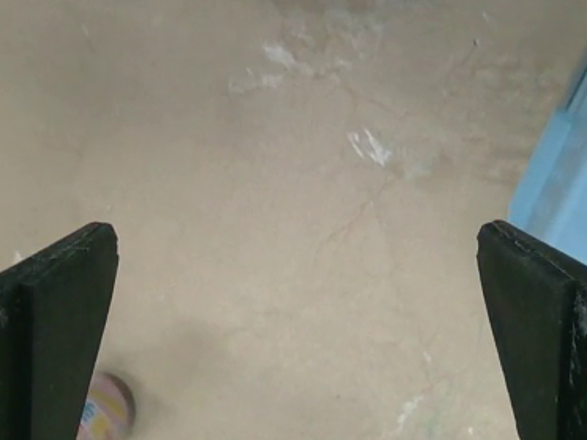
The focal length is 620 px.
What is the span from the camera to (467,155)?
11.72 inches

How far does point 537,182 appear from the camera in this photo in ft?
0.935

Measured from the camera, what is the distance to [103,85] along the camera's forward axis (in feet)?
1.211

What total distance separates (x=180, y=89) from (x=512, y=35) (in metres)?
0.181

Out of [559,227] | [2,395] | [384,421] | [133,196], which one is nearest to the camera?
[2,395]

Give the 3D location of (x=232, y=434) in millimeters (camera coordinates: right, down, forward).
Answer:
(-34, 119, 357)

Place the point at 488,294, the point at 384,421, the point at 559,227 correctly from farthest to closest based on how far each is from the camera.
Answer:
1. the point at 384,421
2. the point at 559,227
3. the point at 488,294

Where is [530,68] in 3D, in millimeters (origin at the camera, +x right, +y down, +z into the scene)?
(112, -71, 284)

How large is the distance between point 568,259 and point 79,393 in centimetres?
10.0

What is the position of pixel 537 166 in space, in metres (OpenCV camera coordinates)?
(0.113, -0.025, 0.285)

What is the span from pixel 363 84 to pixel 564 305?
22.7 cm

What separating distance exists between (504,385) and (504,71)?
0.492ft

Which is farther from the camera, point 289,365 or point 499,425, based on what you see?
point 289,365

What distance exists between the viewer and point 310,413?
1.114 ft

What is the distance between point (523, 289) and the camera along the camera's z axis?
0.121 metres

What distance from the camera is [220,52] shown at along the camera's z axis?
340 mm

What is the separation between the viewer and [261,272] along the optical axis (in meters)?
0.342

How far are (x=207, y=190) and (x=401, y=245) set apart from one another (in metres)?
0.113

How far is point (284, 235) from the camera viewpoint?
335 millimetres

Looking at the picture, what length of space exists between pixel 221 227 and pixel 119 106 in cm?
9.8

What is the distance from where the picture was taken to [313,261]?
331 millimetres

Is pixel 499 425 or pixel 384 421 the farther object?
pixel 384 421

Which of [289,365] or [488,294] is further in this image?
[289,365]
